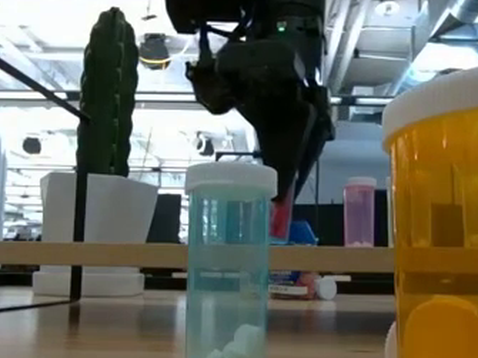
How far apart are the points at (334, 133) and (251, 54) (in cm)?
16.9
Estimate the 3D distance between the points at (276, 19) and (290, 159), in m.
0.11
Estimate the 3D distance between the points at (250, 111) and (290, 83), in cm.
3.6
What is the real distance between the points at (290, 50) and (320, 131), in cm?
11.6
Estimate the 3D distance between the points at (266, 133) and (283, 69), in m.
0.07
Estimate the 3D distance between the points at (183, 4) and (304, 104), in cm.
14.4
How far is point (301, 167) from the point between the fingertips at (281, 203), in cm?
3.9
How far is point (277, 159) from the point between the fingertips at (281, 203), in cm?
4.1
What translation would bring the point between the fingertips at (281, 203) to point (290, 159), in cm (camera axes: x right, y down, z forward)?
0.6, -3.3, -2.6
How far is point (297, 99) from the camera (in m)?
0.34
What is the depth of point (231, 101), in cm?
41.8
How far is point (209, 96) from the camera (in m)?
0.39
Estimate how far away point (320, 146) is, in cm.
40.9
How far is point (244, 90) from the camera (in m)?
0.40
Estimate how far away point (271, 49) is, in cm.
29.8
